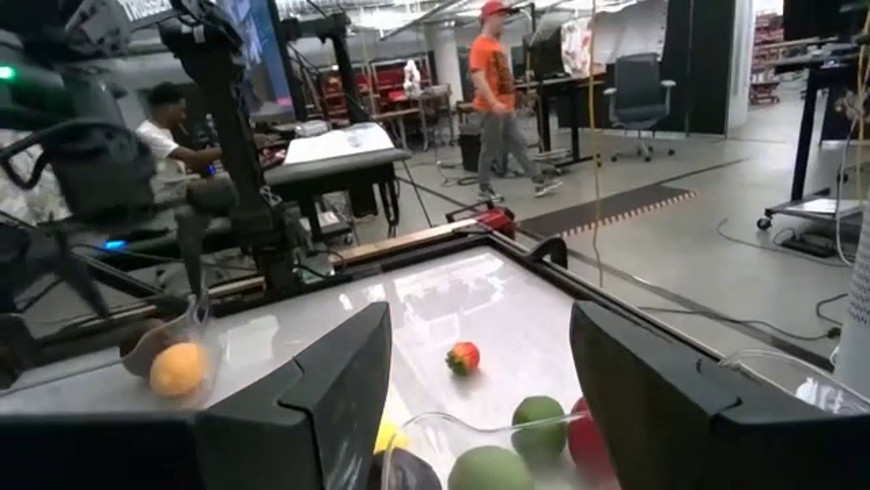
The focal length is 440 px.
Still short of the red tomato-like ball at pixel (587, 447) after the jaws advance 0.1 metres straight ahead? Yes
how far sideways is the red tomato-like ball at pixel (587, 447) from the tool tip
(in meters) Right 0.098 metres
